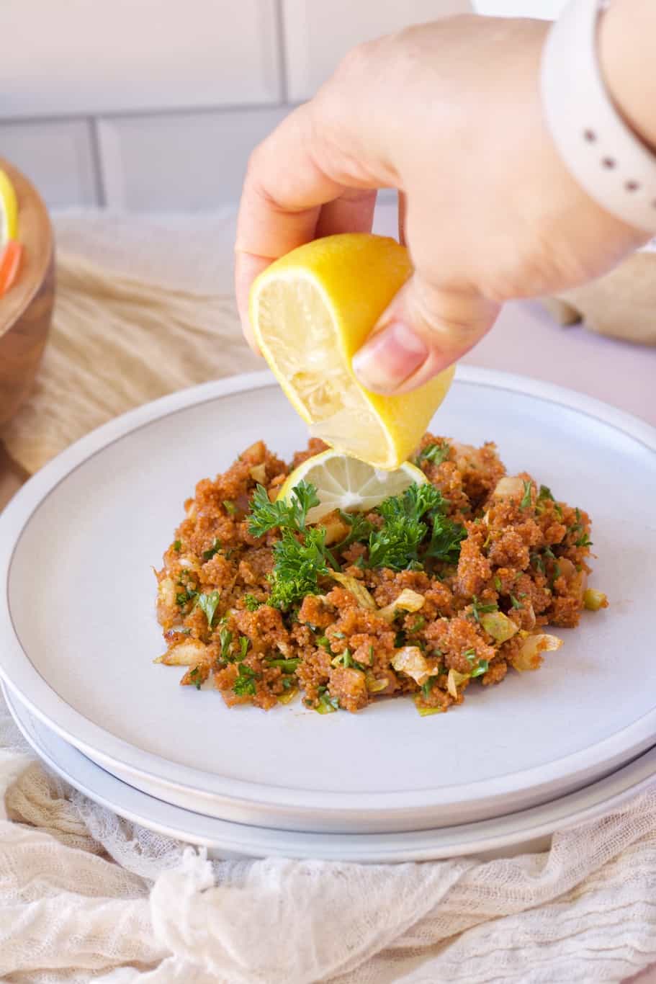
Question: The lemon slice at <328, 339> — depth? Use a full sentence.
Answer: The z-distance from the camera to the lemon slice at <328, 339> is 52.2 centimeters.

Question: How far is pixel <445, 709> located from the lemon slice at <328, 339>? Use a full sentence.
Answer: Measured point to point, pixel <445, 709> and the lemon slice at <328, 339> are 12.1 centimeters apart.

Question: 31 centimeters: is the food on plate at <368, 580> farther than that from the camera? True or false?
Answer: True

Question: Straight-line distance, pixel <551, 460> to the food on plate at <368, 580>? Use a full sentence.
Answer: The distance separating pixel <551, 460> and the food on plate at <368, 580> is roughly 12.6 centimeters.

